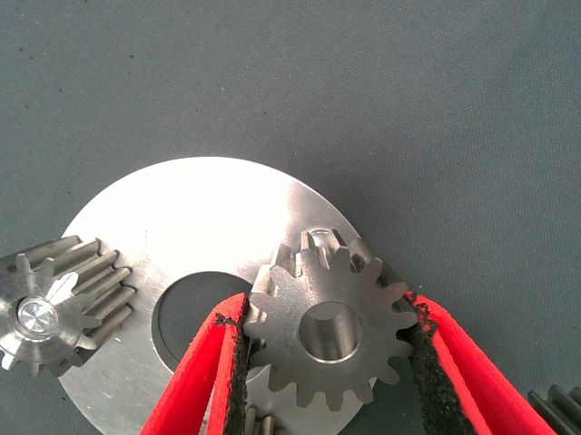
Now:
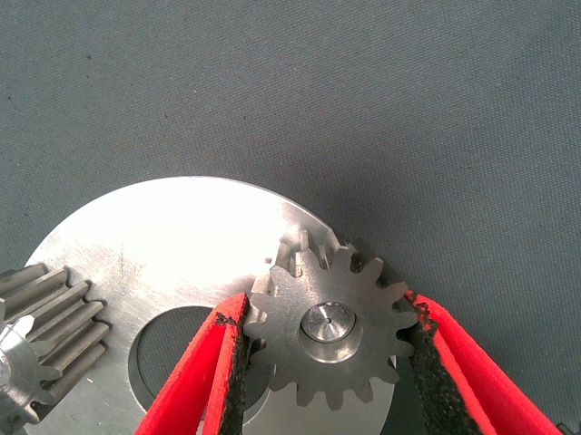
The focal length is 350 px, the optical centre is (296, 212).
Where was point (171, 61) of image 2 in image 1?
[202, 62]
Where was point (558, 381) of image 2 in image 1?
[530, 353]
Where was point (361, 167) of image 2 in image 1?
[364, 159]
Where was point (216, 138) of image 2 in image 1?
[239, 130]
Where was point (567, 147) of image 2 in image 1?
[543, 148]
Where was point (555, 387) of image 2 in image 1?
[527, 358]
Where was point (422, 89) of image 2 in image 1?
[419, 93]
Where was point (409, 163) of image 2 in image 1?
[406, 157]
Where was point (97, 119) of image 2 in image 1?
[136, 110]
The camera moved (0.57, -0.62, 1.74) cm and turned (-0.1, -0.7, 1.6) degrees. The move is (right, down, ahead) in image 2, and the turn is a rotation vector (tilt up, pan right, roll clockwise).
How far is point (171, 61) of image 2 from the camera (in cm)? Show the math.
Same point in image 1: (202, 62)
Lens distortion: small
Corrected for the turn = (202, 62) rotated by (0.1, 0.7, -1.6) degrees = (202, 64)
Disparity in x = 202 - 171 = 31 px
Pixels from centre = 202 - 296 = -94 px
Depth = (focal length * move right - pixels from centre * move ahead) / disparity = (350 * 0.57 - (-94) * 1.74) / 31 = (199.5 - (-163.56)) / 31 = 363.06 / 31 = 11.7 cm
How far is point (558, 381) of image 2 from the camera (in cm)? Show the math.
Same point in image 1: (530, 353)
Lens distortion: small
Corrected for the turn = (530, 353) rotated by (0.1, 0.7, -1.6) degrees = (540, 347)
Disparity in y = 347 - 381 = -34 px
Pixels from centre = 347 - 212 = 135 px
Depth = (focal length * move down - pixels from centre * move ahead) / disparity = (350 * (-0.62) - 135 * 1.74) / (-34) = (-217 - 234.9) / (-34) = -451.9 / (-34) = 13.3 cm
